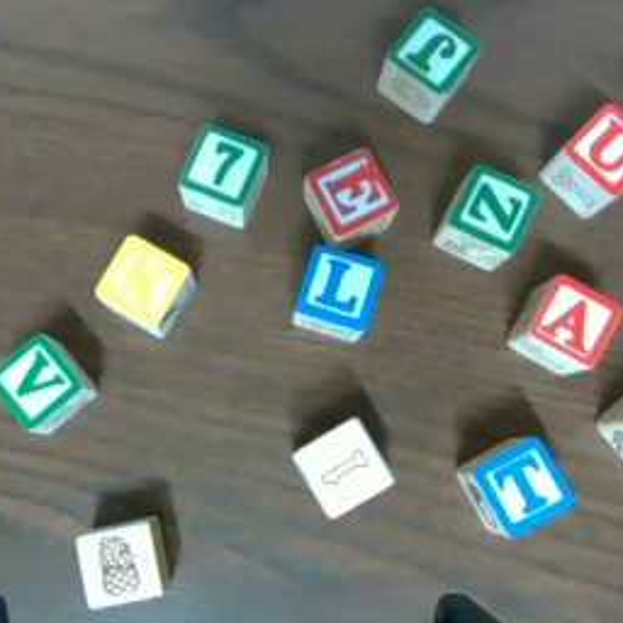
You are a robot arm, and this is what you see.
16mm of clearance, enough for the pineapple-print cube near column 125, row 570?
No
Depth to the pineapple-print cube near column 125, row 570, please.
Approximately 0.313m
